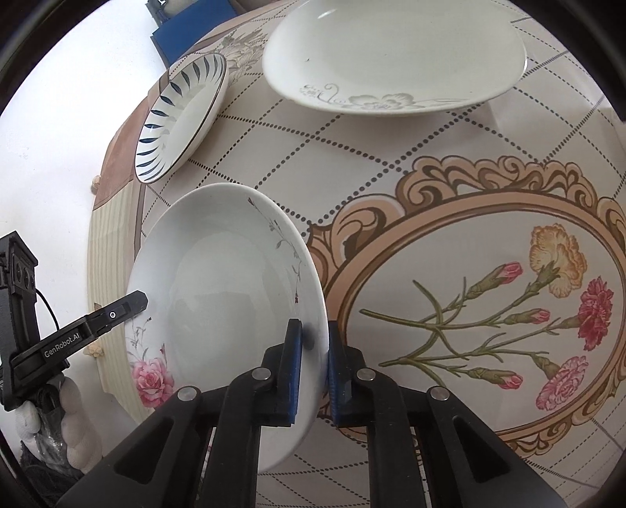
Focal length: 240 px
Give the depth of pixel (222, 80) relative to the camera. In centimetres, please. 16.7 cm
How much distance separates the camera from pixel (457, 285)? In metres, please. 0.118 m
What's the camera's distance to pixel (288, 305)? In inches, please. 5.7 in
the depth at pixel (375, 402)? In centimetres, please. 6.4 cm
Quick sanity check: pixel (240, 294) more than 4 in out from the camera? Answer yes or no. yes
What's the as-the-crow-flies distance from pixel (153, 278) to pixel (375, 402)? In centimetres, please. 20.9 cm
